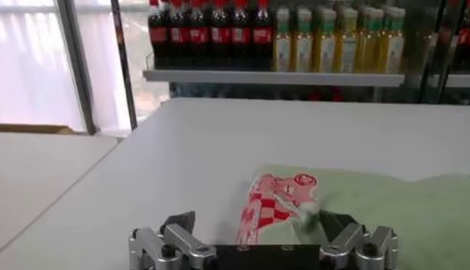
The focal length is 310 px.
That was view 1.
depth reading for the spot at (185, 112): 50.0 cm
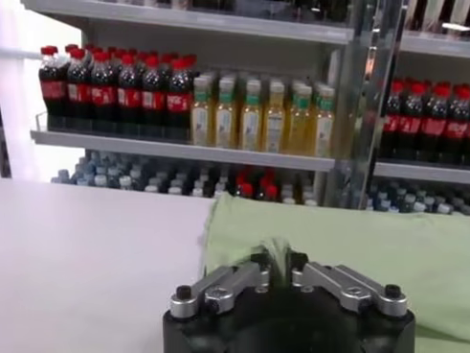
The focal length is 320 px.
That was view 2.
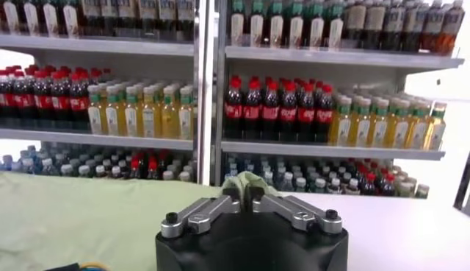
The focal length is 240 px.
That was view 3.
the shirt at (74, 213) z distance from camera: 34.1 cm
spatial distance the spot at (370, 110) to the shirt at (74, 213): 98.6 cm
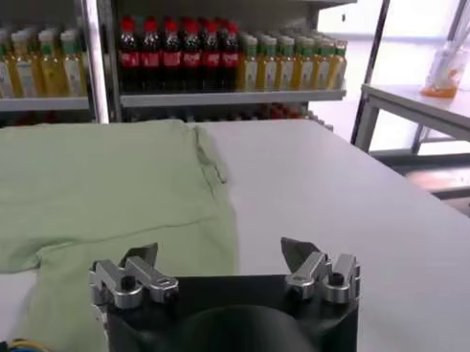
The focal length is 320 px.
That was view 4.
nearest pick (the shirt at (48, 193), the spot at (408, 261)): The spot at (408, 261)
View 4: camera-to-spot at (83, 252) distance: 30.0 cm
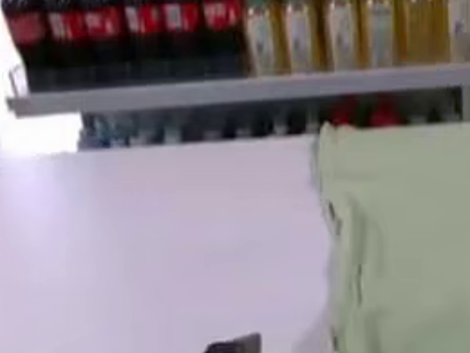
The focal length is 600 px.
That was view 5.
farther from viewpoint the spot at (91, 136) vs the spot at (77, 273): The spot at (91, 136)
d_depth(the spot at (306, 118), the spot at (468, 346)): 103.2 cm
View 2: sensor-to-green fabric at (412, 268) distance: 29.7 cm
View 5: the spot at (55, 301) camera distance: 40.0 cm
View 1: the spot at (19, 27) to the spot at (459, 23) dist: 210.4 cm
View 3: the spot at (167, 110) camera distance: 94.8 cm
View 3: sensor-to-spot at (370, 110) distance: 94.5 cm
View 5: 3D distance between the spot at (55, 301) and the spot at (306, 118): 98.3 cm
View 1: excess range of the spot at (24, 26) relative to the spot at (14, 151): 139.8 cm
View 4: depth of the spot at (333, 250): 33.1 cm
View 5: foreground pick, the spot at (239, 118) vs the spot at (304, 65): The spot at (304, 65)
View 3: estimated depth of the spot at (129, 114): 94.7 cm
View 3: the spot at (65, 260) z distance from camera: 26.2 cm
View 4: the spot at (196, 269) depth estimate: 29.5 cm
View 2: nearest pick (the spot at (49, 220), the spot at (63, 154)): The spot at (49, 220)
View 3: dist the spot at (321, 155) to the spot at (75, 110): 97.7 cm
